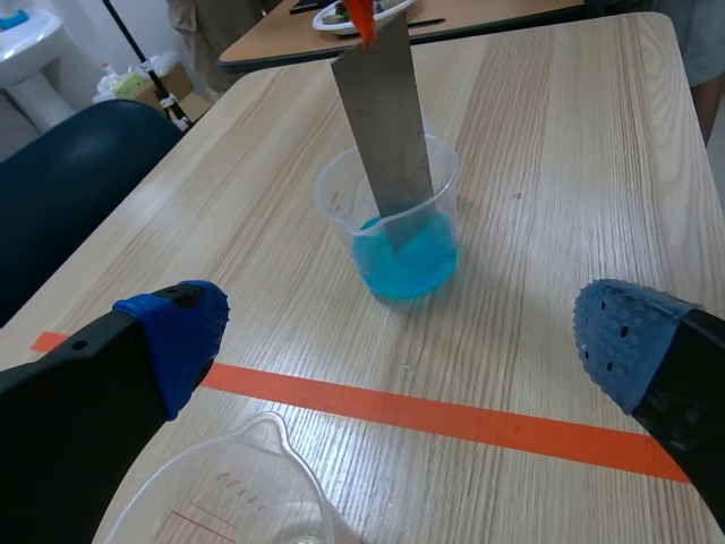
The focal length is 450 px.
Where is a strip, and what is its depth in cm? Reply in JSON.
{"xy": [630, 452], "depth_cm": 21.8}
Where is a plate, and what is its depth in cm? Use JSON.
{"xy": [341, 28], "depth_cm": 69.0}
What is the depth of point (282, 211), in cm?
44.0
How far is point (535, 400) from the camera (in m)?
0.249
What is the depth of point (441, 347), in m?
0.288
